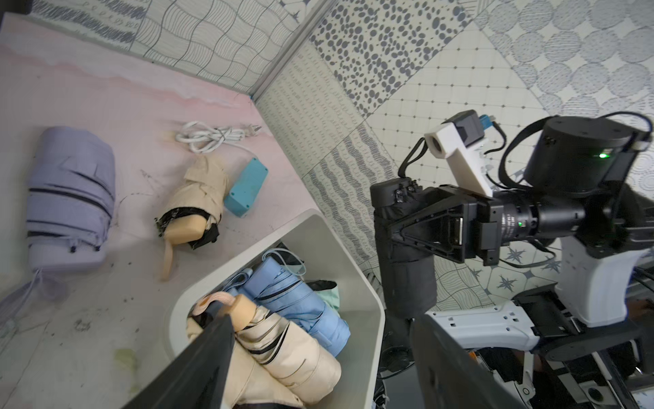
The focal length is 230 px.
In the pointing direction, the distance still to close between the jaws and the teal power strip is 33.4 cm.
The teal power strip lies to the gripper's left.
